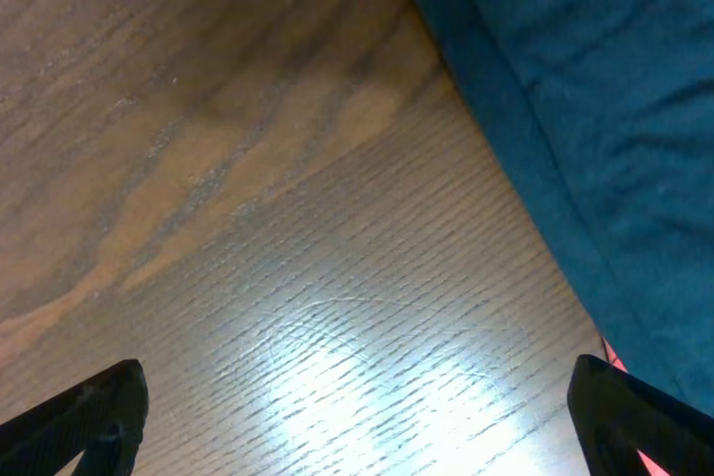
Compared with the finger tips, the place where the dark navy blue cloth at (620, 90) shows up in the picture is higher.
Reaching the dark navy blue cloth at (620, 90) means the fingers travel 9.9 centimeters to the right, 5.5 centimeters up and 9.7 centimeters forward.
